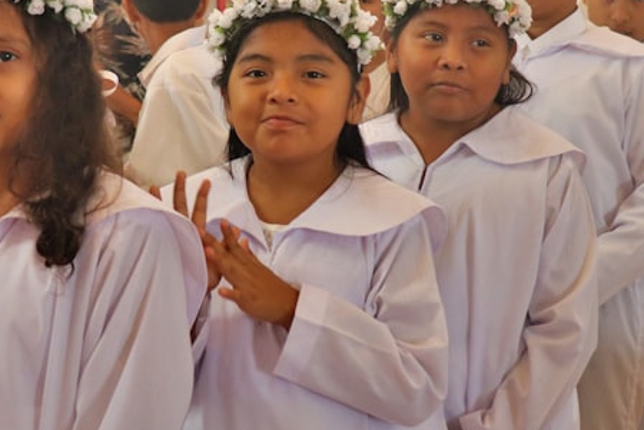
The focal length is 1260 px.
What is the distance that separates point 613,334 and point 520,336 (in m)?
0.64

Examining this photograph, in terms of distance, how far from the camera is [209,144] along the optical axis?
345 cm

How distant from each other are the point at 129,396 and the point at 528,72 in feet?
5.83

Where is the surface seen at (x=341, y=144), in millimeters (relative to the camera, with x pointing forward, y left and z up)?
(2336, -36, 132)

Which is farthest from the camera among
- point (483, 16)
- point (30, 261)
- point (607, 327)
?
point (607, 327)

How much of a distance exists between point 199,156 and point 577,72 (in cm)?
103

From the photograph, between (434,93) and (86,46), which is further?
(434,93)

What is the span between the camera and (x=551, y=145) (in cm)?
262

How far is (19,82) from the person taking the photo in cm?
198

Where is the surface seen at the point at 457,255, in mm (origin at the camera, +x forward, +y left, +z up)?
(2603, -278, -84)

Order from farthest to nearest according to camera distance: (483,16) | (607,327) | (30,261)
(607,327) > (483,16) > (30,261)

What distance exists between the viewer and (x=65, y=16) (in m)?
2.01

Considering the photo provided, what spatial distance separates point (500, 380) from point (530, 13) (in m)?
0.76

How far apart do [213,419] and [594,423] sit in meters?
1.33

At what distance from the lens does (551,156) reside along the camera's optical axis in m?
2.60

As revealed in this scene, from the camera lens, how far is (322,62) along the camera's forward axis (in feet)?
7.24

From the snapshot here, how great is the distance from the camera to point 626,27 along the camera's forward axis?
364cm

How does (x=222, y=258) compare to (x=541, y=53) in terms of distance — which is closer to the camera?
(x=222, y=258)

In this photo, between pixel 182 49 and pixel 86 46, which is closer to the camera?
pixel 86 46

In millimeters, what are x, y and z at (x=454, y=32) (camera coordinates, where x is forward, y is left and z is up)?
(2560, -269, 372)

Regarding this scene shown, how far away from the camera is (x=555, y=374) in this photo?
2.57 meters

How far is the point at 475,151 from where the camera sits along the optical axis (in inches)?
102

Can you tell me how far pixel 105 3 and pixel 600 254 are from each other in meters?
2.36
